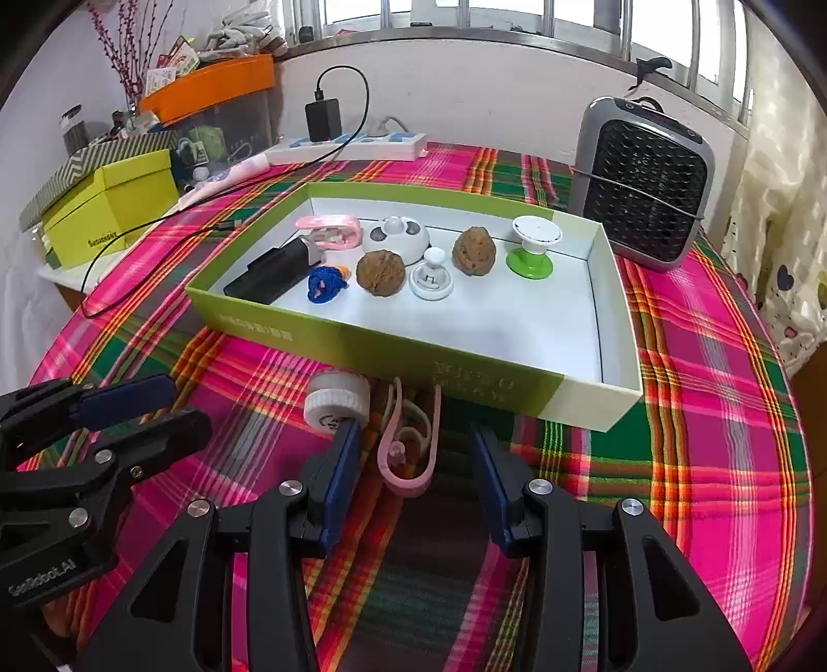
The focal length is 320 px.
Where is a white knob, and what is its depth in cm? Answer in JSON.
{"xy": [431, 277], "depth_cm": 17.3}
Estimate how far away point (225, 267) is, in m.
0.178
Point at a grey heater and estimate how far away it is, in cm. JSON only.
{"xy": [646, 180], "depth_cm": 16.2}
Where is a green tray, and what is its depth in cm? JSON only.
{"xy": [362, 347], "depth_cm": 13.3}
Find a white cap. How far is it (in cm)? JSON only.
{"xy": [337, 400], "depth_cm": 11.6}
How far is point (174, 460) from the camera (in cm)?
8.5
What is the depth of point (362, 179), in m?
0.324
